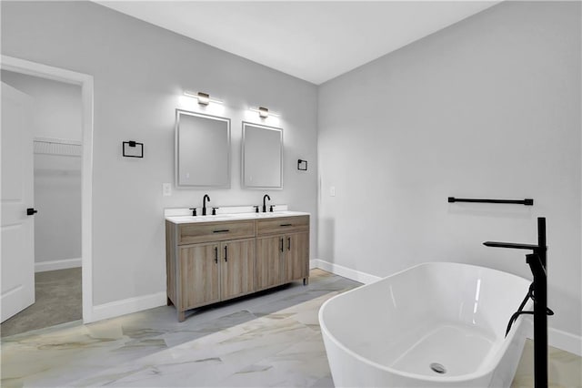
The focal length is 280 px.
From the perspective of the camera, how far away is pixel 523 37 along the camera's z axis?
2188mm

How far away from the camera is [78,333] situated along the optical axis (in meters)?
2.20

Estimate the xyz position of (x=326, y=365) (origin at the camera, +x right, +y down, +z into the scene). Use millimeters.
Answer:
(231, 1130, 1854)

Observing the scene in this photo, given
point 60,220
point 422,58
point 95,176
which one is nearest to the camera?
point 95,176

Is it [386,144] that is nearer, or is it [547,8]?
[547,8]

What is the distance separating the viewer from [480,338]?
2.05 m

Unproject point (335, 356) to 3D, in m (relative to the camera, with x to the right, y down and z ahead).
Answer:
(0.19, 0.69, 1.19)

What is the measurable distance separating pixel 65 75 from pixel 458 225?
11.8ft

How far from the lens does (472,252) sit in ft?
8.23

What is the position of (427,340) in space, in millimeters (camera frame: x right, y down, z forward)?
(996, 1062, 2047)

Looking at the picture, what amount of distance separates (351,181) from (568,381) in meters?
2.45

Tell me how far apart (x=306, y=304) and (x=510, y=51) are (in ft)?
9.24

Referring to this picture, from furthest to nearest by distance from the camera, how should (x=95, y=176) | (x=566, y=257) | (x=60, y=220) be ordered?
(x=60, y=220)
(x=95, y=176)
(x=566, y=257)

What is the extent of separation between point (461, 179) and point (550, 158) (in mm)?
622

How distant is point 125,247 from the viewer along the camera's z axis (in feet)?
8.36

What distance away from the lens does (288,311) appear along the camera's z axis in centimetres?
267

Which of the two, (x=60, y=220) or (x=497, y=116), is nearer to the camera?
(x=497, y=116)

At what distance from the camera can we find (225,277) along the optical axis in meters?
2.68

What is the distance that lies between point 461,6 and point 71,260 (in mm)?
5401

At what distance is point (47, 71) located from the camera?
2.20m

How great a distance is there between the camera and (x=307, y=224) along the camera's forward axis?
11.1 ft

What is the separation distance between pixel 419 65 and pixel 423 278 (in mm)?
2096

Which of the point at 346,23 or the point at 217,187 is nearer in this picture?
the point at 346,23
